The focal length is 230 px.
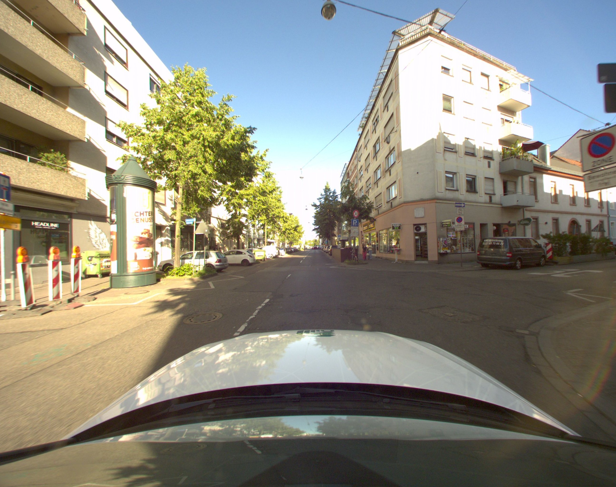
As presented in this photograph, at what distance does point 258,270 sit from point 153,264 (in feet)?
26.0

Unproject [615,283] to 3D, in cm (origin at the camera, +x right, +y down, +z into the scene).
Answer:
(1112, 150, 845)

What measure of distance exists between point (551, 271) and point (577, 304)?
8349mm

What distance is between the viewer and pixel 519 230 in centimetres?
2011

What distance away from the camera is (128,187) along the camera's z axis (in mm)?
9095

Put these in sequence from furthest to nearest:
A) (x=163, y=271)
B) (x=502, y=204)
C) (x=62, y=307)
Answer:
(x=502, y=204) > (x=163, y=271) > (x=62, y=307)

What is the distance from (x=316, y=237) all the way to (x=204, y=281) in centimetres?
4812

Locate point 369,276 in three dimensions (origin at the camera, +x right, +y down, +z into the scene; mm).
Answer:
(2896, 1719, 11753)

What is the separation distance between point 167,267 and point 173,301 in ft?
28.2

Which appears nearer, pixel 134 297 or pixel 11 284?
pixel 134 297

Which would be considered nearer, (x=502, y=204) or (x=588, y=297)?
(x=588, y=297)

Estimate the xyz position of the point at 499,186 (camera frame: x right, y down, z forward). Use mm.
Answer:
(15619, -4620, 19254)

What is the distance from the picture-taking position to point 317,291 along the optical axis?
796 centimetres

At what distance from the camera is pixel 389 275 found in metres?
12.2

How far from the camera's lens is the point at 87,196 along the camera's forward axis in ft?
38.9

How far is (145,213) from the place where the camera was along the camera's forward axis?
9.54 metres

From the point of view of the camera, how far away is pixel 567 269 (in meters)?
12.6

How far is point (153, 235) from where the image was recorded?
9.98 meters

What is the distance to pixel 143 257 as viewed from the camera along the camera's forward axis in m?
9.40

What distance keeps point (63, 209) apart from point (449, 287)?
17.9m

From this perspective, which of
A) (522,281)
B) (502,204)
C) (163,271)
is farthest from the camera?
(502,204)

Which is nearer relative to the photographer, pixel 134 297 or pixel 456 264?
pixel 134 297

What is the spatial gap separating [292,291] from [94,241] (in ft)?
41.6
